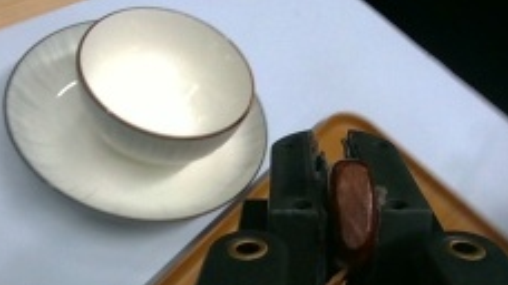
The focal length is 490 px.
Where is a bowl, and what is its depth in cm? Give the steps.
Pixel: (163, 70)
Endpoints: (81, 85), (252, 85)
Size in the image = 252 - 81 = 171 px
Physical size: about 11.4 cm
Depth = focal length * physical size / size in the image = 490 * 11.4 / 171 = 32.7 cm
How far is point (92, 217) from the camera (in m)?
0.316
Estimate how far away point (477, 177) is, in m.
0.494
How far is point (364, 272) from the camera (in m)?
0.083
